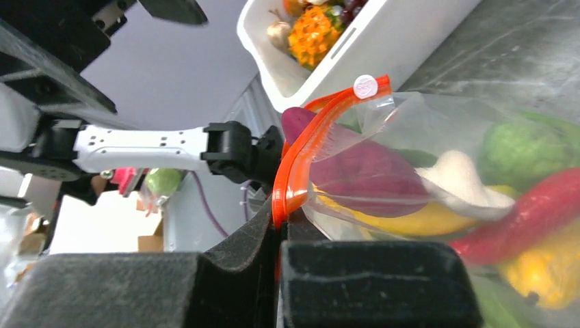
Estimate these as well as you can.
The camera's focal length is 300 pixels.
**Depth reading at the point at [369, 20] (millimetres)? Tell me briefly.**
Maybe 281 mm.

**Tell me how far into the scene the point at [281, 36] sits, measured from the camera. [millimetres] Tell me briefly.**
Around 521 mm.

**What depth does the camera see the point at [51, 83] at (millimetres)? Tell me briefly.**
Looks like 158 mm.

**If I'm looking through this camera, how far away is the point at [308, 63] (millimetres)? Tell me briefly.**
It's about 471 mm away.

**Compute the norm of the vector from the point at [53, 70] to the point at [281, 36]. [millimetres] Tell me briefly.**
Roughly 440 mm in a straight line.

**Along the viewing direction, how far away is the point at [138, 263] (millimetres)? Tell me briefly.**
It's 33 mm away.

**So how far away from us is the point at [53, 70] in this picture (millimetres)? Tell me briefly.**
The depth is 129 mm.

